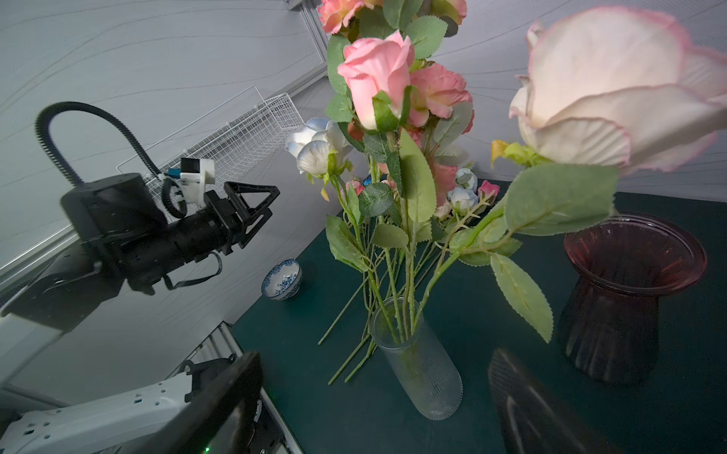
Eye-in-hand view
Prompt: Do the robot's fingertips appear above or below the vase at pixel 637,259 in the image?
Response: below

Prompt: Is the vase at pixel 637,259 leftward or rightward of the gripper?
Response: right

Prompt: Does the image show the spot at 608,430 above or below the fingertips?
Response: below

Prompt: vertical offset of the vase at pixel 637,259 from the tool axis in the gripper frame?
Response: 6.8 centimeters down

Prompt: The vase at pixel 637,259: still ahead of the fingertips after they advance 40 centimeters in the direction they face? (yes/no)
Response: no

